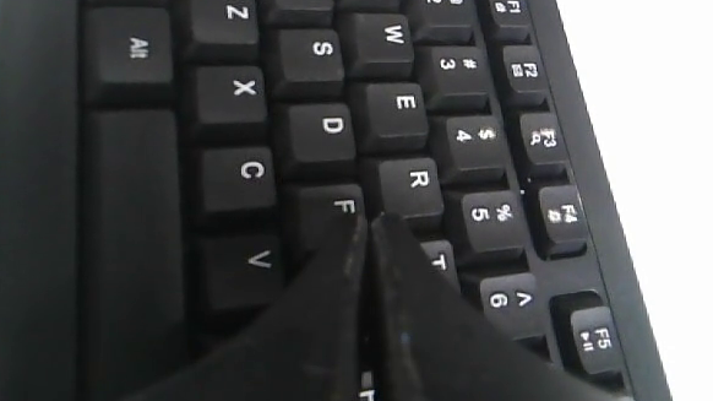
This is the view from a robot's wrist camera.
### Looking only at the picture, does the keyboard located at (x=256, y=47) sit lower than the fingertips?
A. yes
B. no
B

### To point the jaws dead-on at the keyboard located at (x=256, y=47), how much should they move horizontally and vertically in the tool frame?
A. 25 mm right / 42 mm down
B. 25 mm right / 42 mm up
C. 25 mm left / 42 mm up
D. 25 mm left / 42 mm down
C

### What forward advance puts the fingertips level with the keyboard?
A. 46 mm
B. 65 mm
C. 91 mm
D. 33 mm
D

